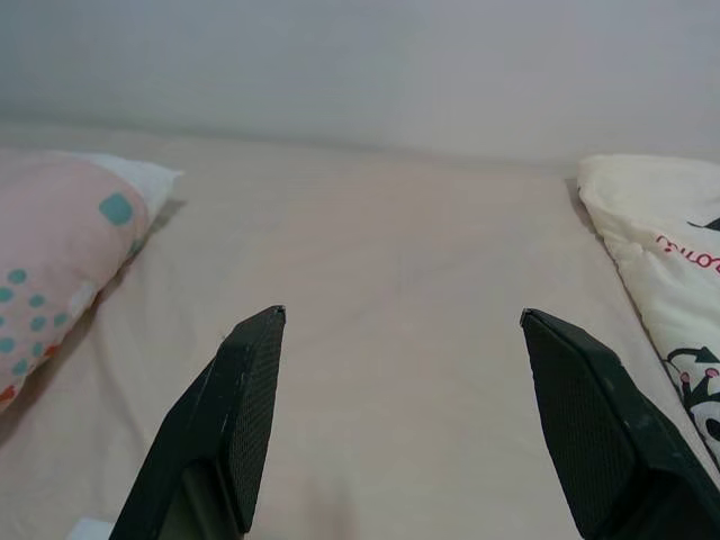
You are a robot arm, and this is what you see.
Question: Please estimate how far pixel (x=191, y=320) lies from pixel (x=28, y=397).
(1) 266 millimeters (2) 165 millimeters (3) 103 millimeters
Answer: 2

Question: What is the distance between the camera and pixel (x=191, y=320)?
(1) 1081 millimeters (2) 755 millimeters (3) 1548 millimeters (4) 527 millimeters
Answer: 4

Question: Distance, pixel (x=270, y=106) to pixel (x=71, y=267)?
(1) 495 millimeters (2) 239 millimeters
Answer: 1

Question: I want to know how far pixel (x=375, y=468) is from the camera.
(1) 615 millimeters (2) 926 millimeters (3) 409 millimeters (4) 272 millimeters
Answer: 3

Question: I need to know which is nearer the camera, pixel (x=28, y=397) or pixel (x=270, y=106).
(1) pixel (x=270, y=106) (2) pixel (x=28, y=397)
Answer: 2

